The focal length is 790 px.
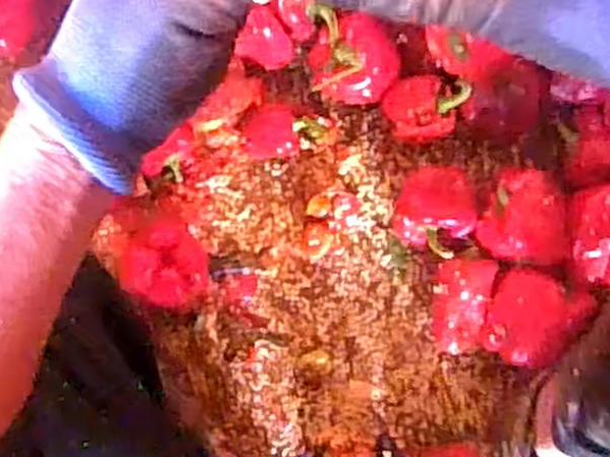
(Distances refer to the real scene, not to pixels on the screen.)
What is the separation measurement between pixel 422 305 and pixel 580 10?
584mm

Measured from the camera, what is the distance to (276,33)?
2.605 feet

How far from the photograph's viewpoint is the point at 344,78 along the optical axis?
2.567 feet

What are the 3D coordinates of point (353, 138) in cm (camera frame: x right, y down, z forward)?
(4.9, -9.4, 84.8)

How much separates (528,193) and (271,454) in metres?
0.364

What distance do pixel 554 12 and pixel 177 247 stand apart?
549 millimetres

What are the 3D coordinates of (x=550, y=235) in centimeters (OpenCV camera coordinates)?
(22.1, 0.7, 74.6)

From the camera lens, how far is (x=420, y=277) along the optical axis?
2.737 feet

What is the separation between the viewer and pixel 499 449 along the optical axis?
81.9 cm

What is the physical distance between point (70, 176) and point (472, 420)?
62.2 centimetres

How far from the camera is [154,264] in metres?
0.754

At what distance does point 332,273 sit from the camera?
833mm

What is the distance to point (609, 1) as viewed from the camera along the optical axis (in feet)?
0.874

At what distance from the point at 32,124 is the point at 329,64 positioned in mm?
532

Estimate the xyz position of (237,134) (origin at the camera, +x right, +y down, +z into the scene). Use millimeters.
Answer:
(-73, -99, 839)

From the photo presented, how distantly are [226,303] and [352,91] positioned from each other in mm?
252

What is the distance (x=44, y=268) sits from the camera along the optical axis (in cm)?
30.4

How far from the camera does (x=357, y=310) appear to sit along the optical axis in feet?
2.727
